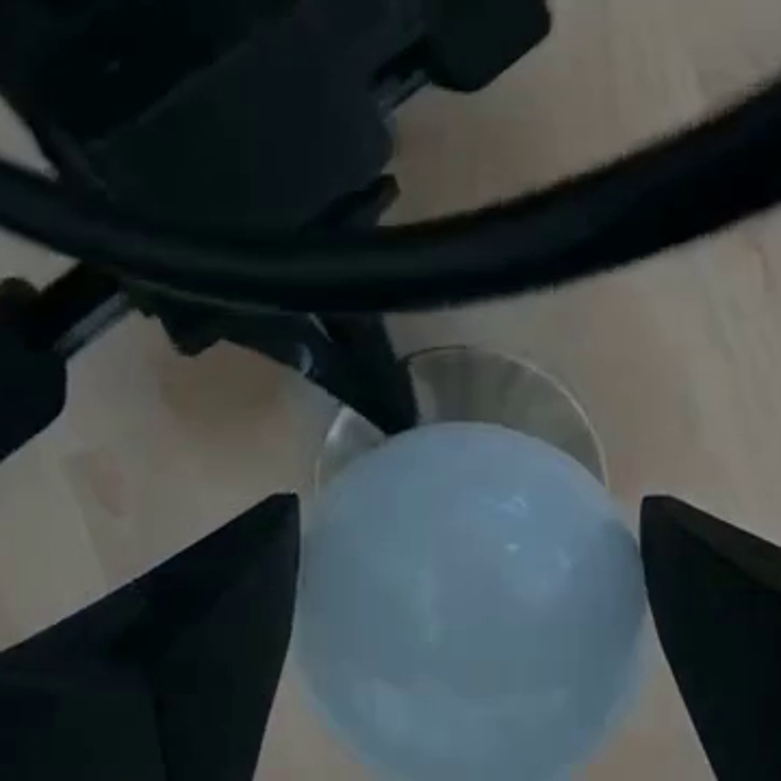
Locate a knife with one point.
This image doesn't seem to have a knife in it.
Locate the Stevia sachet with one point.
There isn't a Stevia sachet in this view.
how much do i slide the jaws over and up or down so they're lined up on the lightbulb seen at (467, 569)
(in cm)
left by 0.1 cm, down by 0.6 cm
